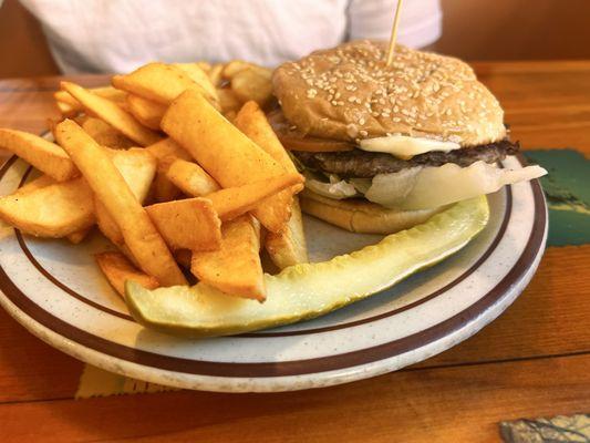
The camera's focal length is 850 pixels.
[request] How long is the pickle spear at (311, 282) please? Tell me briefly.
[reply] It's about 14 centimeters long.
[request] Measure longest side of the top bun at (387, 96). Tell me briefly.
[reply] It comes to about 11 centimeters.
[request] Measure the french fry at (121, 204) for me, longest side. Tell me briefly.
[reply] Approximately 8 centimeters.
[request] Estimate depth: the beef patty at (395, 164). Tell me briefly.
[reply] Roughly 39 centimeters from the viewpoint.
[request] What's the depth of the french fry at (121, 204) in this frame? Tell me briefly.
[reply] I'd estimate 34 centimeters.
